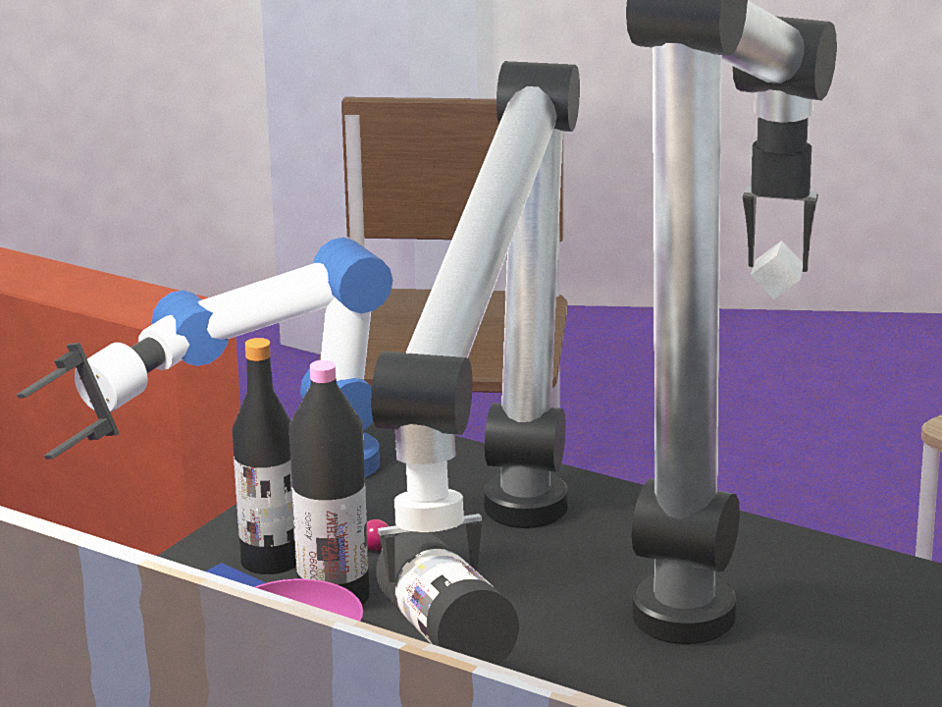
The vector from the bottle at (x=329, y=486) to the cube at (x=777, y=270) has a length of 0.64 metres.
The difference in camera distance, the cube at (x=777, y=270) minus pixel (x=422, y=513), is 0.43 metres.
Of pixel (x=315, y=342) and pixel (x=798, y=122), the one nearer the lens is pixel (x=798, y=122).
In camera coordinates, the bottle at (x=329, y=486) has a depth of 2.61 metres.
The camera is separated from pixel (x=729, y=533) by 2.60 metres.
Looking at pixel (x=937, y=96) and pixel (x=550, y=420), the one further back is pixel (x=937, y=96).
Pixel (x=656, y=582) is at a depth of 2.62 metres.
